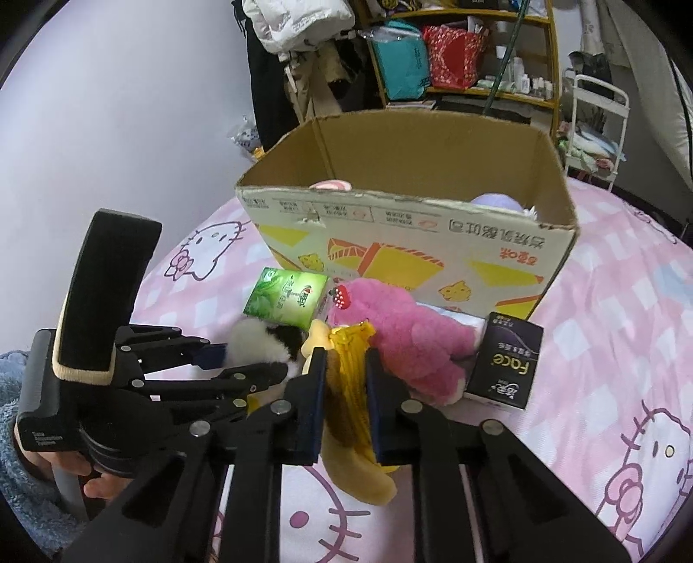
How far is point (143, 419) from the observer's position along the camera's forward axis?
7.7 cm

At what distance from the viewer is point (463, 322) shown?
20.3 centimetres

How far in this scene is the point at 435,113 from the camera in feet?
0.668

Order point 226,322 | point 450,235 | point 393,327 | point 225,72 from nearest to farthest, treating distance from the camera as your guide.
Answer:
point 450,235 → point 393,327 → point 226,322 → point 225,72

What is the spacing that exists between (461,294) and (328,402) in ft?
0.436

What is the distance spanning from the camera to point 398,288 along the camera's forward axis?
0.205 m

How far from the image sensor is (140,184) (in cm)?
82.4

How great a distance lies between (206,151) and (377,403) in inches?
50.43

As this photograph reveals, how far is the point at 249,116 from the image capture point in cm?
101.9

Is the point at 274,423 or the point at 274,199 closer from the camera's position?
the point at 274,423

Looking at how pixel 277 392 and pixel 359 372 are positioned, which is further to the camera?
pixel 277 392

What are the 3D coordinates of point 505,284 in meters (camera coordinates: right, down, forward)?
(0.107, -0.002, 0.157)

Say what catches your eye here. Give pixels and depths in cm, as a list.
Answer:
- yellow plush toy [351, 390]: 10.5 cm
- strawberry [398, 333]: 16.6 cm
- green tissue pack [288, 296]: 22.9 cm
- open cardboard box [411, 242]: 16.4 cm

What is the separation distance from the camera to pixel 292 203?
0.589ft

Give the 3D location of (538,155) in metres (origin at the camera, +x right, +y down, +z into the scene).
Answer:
(0.176, -0.120, 0.173)

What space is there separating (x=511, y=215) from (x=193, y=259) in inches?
16.14

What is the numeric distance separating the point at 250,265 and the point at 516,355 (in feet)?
0.930

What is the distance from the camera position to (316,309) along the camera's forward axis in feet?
0.723
